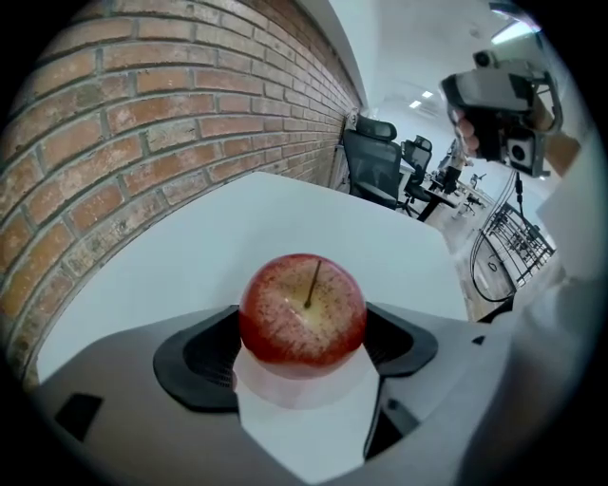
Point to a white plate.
Not in frame.
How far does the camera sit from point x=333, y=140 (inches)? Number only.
44.8
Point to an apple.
x=302, y=308
